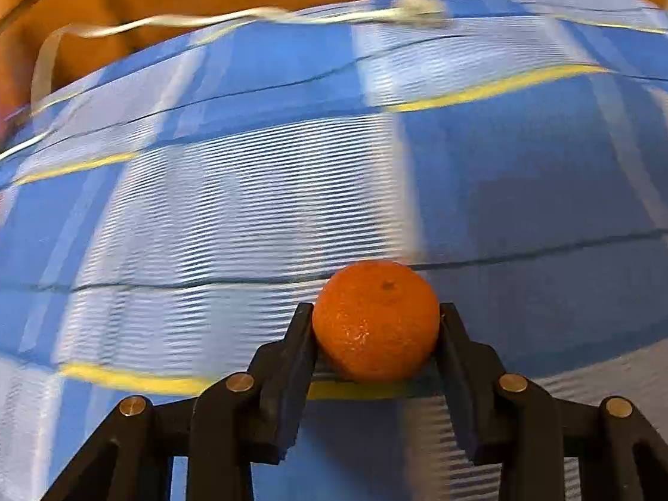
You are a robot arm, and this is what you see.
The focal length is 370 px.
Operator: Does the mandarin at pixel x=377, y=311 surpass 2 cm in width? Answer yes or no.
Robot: Yes
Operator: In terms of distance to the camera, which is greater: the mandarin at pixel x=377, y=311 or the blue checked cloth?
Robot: The blue checked cloth
